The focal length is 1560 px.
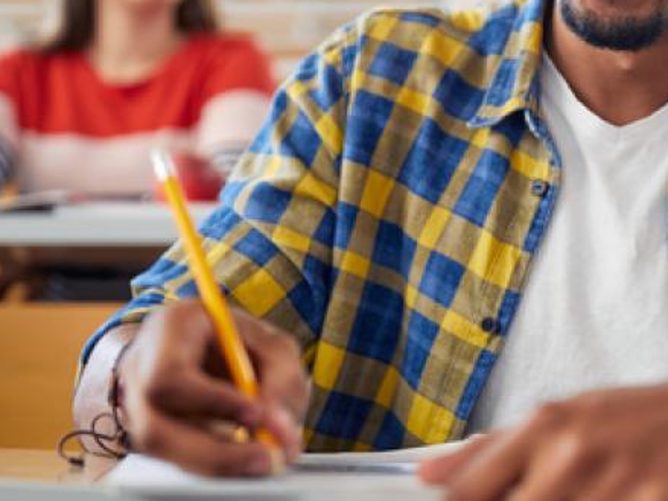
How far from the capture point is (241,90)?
260 cm

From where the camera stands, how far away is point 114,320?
3.39ft

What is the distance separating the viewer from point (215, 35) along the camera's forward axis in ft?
9.19

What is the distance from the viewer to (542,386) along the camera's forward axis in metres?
1.12

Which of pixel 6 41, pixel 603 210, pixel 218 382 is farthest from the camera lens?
pixel 6 41

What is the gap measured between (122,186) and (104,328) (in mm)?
1522

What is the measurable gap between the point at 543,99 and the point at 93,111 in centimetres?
151

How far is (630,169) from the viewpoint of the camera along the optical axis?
1.18m

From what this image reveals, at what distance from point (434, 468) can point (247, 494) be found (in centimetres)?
10

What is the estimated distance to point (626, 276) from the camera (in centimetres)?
114

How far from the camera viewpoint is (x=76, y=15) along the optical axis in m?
2.75

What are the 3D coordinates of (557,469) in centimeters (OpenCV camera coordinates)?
(10, 9, 67)

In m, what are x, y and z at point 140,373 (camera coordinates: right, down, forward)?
(-0.10, 0.06, 0.81)

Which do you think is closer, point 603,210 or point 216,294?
point 216,294

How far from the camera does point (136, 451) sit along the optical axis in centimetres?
91

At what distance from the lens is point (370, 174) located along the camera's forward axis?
3.88 ft

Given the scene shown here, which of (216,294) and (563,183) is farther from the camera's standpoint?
(563,183)

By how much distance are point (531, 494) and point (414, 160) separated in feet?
1.80

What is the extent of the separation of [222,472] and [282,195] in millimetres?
444

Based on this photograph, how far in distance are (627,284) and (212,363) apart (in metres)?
0.41

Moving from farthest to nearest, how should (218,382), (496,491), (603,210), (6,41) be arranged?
(6,41), (603,210), (218,382), (496,491)

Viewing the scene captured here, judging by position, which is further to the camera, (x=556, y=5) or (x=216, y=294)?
(x=556, y=5)

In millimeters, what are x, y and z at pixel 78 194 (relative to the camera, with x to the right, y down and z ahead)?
(-406, -90, 2512)
